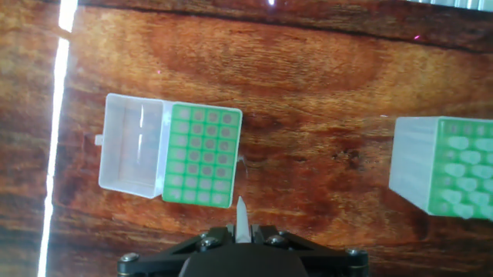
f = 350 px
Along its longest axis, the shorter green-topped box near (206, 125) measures 0.122 m.
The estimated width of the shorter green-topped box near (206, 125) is 0.084 m.
